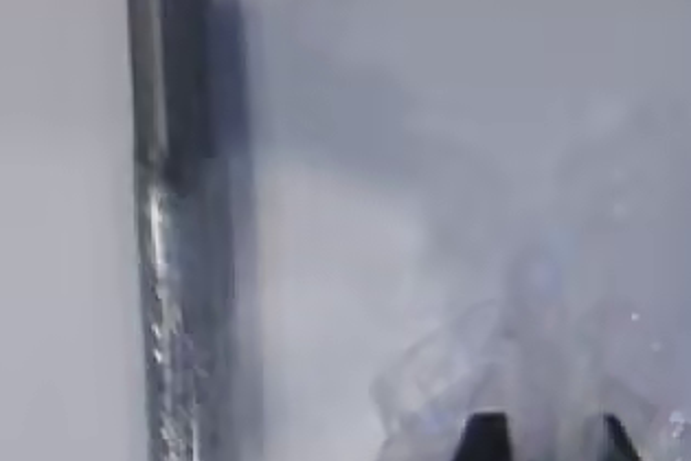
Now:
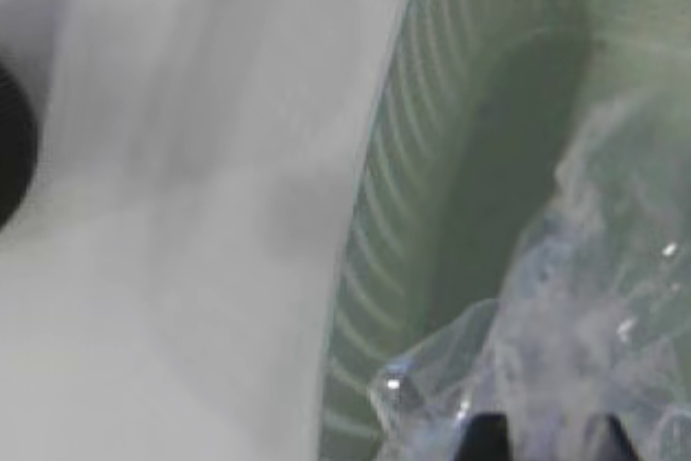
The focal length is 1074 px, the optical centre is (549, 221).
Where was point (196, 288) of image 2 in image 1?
out of view
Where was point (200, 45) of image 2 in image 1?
out of view
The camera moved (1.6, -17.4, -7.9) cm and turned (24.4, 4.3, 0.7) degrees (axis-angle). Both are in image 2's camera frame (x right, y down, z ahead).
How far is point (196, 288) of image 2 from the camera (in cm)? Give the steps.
In image 1: out of view, so can't triangulate
Depth by eye ≈ 32.2 cm
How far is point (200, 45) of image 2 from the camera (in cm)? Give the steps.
In image 1: out of view, so can't triangulate
Depth by eye ≈ 34.5 cm
